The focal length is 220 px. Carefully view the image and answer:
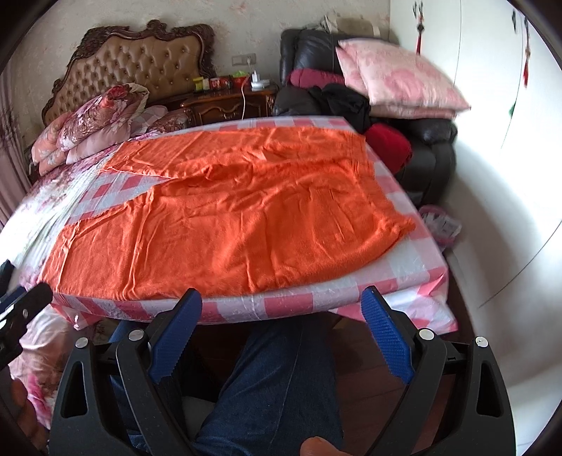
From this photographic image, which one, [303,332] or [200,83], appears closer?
[303,332]

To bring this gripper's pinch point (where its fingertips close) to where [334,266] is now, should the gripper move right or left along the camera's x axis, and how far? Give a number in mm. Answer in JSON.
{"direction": "right", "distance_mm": 62}

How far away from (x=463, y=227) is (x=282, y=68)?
1376 mm

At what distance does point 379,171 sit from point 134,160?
0.651m

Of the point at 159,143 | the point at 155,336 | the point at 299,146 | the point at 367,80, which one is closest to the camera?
the point at 155,336

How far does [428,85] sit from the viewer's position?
24.12 inches

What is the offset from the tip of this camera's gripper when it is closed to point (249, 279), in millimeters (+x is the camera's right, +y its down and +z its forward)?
(-40, 16, 119)

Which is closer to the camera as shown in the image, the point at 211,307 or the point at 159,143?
the point at 211,307

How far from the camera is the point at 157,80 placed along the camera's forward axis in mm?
1131

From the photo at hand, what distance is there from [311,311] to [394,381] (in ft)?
2.401

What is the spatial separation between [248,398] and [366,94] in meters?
1.041

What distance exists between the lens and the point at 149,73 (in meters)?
1.066

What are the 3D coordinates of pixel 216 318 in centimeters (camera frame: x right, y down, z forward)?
(-8.3, 10.7, 25.0)

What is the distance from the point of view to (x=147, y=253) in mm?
287

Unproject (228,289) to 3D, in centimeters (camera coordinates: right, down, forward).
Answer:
(-6.4, 6.6, 24.6)

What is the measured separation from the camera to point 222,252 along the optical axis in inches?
11.17

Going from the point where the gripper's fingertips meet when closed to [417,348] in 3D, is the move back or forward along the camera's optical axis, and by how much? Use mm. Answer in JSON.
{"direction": "back", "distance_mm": 66}

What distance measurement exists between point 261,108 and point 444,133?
3.292ft

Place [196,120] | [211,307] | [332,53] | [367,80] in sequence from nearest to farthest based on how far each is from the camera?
[211,307]
[367,80]
[332,53]
[196,120]

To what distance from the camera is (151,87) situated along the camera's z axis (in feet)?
3.785

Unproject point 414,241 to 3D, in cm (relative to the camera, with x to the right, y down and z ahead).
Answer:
(20.4, 1.1, 29.2)

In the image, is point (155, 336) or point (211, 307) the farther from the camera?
point (211, 307)

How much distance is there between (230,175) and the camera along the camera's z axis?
15.31 inches

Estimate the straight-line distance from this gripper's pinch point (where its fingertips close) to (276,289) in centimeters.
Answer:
12.6

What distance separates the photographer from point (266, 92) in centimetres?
105.0

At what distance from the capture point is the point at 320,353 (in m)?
0.287

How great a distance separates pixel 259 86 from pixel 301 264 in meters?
1.277
